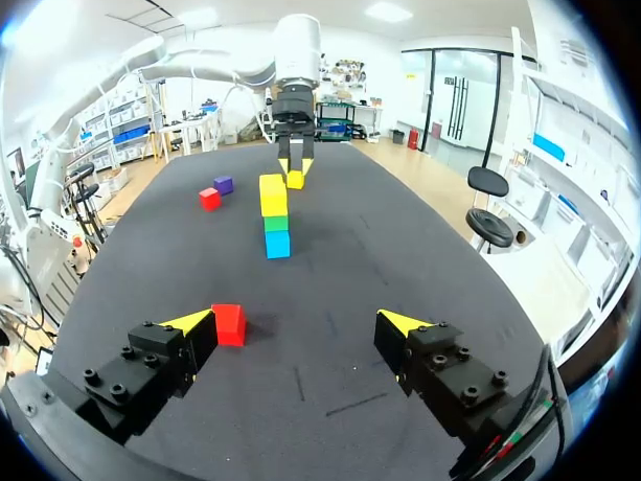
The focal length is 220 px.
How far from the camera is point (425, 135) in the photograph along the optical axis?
13.264 ft

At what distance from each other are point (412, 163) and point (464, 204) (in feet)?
4.406

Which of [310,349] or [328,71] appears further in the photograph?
[328,71]

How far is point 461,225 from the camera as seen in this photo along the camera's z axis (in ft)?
6.321

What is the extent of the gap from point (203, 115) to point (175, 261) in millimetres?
2487

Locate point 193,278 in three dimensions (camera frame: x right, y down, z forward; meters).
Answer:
(-0.159, 0.050, 0.245)

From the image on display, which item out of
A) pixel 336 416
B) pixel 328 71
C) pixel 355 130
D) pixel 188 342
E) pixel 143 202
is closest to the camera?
pixel 188 342

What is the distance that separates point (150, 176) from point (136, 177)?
1.224 feet

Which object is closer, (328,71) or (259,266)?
(259,266)

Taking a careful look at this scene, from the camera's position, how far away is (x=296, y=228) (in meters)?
0.345

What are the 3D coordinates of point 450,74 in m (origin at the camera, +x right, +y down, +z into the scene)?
(2.615, -3.168, 2.811)

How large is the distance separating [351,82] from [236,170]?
459.8cm

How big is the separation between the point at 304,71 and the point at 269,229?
0.327 meters

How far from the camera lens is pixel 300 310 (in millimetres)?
229

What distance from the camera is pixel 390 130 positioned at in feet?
15.076

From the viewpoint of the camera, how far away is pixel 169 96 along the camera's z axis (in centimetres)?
278.0

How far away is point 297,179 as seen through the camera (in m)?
0.441

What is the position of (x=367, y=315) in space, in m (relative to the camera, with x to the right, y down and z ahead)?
(0.052, 0.082, 0.229)

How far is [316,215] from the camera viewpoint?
1.236 feet

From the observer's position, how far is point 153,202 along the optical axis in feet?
1.278

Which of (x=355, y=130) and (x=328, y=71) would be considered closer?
(x=328, y=71)

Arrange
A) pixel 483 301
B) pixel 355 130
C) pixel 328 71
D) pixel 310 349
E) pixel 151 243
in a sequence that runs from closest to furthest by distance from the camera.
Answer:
1. pixel 310 349
2. pixel 483 301
3. pixel 151 243
4. pixel 328 71
5. pixel 355 130

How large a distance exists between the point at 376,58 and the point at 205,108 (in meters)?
3.732
